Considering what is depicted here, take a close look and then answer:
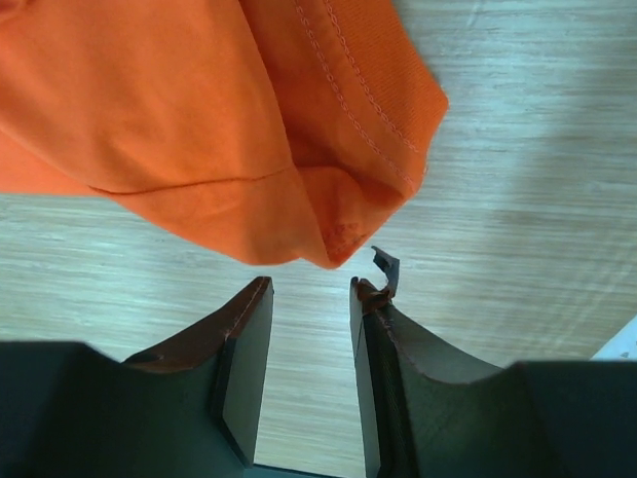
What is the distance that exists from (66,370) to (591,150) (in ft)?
0.535

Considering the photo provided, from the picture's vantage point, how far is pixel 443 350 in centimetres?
8.4

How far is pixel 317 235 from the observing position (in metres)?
0.145

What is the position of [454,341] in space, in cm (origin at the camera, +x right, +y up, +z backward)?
(7.3, -5.5, -21.5)

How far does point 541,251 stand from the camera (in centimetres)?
16.9

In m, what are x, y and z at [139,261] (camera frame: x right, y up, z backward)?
(-0.096, -0.012, -0.214)

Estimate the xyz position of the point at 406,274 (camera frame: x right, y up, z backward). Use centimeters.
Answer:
(4.1, -1.7, -19.0)

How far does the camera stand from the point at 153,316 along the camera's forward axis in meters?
0.244

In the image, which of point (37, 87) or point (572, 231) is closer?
point (37, 87)

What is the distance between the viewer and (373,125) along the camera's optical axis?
0.452 ft

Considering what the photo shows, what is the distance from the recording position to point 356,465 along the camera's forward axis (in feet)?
1.105

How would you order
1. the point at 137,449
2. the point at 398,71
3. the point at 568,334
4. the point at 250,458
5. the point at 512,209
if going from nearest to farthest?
the point at 137,449
the point at 250,458
the point at 398,71
the point at 512,209
the point at 568,334

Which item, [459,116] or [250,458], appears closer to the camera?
[250,458]

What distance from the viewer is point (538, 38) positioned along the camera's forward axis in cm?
12.1

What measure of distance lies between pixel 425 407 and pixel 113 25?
0.131 m

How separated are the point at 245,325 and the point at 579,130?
0.128m

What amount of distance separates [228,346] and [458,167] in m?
0.111

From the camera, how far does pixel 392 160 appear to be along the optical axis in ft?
0.469

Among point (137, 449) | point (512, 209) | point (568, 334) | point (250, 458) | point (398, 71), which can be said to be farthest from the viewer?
point (568, 334)

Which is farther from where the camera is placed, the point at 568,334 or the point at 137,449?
the point at 568,334

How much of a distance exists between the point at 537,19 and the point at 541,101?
0.085 ft

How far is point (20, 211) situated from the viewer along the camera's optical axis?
0.205 meters

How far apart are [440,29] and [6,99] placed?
5.68 inches
